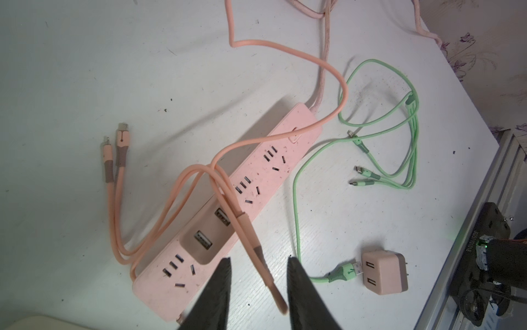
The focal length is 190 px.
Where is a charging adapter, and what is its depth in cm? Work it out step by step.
Pixel: (383, 264)
Endpoints: (363, 274), (405, 270)
Size in the image = sqrt((405 - 363)^2 + (274 - 270)^2) = 42 px
True size ≈ 5.0 cm
Depth = focal length * true size / size in the image = 190 * 5.0 / 42 = 22.6 cm
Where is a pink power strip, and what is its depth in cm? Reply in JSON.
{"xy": [169, 282], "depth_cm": 14.8}
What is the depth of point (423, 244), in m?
0.284
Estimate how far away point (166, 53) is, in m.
0.202
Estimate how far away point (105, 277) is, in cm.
15.6
